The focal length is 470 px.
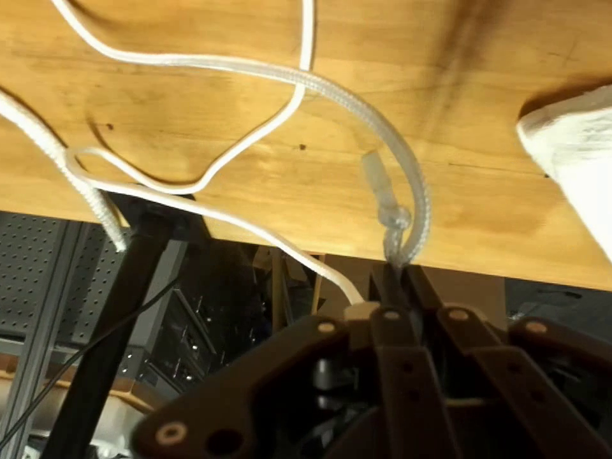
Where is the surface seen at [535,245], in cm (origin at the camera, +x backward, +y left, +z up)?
(-37.6, -18.6, -1.3)

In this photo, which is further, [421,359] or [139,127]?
[139,127]

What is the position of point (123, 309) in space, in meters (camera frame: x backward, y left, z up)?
(-0.372, 0.144, -0.063)

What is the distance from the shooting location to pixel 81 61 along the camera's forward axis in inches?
11.33

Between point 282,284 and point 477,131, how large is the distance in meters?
1.348

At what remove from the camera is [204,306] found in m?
1.421

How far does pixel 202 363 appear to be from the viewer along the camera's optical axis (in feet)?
4.878

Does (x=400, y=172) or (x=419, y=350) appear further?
(x=400, y=172)

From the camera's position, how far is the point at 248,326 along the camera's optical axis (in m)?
2.295

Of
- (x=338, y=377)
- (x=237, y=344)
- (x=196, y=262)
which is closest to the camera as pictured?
(x=338, y=377)

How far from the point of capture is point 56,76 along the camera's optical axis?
0.994ft

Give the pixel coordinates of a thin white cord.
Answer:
[362,106]

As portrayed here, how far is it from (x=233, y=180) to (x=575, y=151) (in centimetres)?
23.5

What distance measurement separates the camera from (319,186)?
1.171 ft

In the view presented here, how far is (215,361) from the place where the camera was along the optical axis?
1.646 meters

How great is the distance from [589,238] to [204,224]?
12.69 inches

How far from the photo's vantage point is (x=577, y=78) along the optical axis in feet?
0.780

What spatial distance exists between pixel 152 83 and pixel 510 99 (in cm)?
21.3
